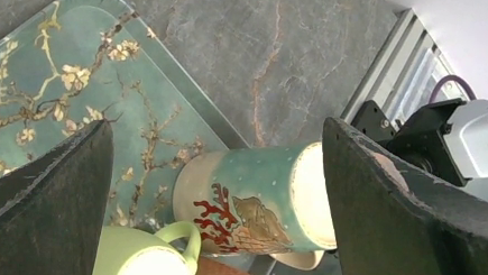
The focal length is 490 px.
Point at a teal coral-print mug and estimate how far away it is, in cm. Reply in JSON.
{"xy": [248, 190], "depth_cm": 35.4}
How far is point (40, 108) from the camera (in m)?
0.378
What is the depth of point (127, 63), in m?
0.433
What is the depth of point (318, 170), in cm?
34.1
